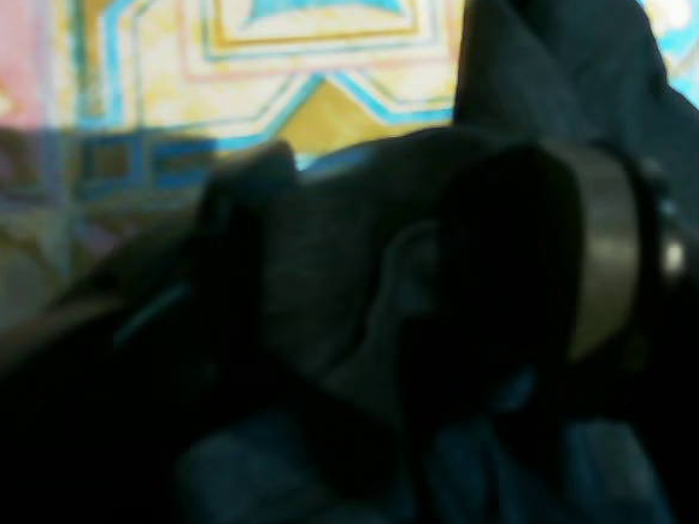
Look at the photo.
Q: Find the depth of pixel <641, 74>.
A: approximately 12.2 cm
Q: Please tell me the depth of the t-shirt at <554, 25> as seen from the camera.
A: approximately 11.9 cm
Q: Depth to pixel <56, 60>, please.
A: approximately 11.6 cm
Q: whats closer to the camera pixel <670, 263> or pixel <16, 107>
A: pixel <670, 263>
Q: Checking: how far is pixel <19, 300> from my camera right now?
A: approximately 11.5 cm
Q: Give me the depth of pixel <681, 45>.
A: approximately 12.9 cm
Q: please estimate depth for pixel <459, 16>
A: approximately 12.4 cm
Q: Not the pixel distance, the real one: how far is pixel <459, 16> from the t-shirt at <554, 25>?
A: approximately 1.8 cm
